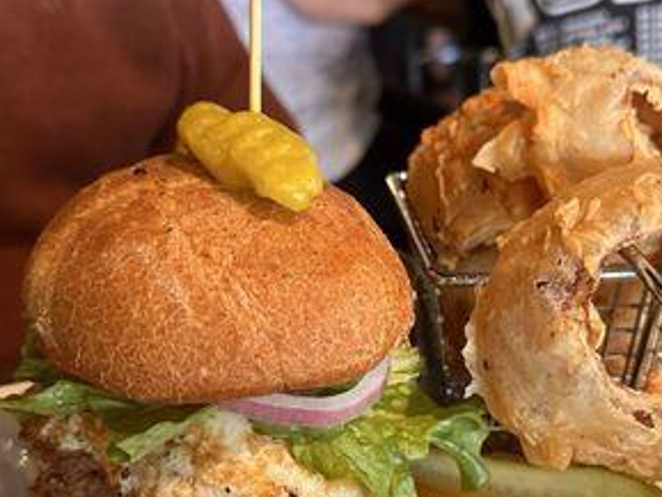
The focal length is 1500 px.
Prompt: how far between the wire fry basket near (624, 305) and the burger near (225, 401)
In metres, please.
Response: Roughly 0.147 m

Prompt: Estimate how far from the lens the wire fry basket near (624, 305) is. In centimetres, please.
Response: Roughly 50.1 cm

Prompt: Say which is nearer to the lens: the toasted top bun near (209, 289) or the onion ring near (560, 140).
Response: The toasted top bun

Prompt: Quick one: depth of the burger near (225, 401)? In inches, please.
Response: Roughly 16.9 in

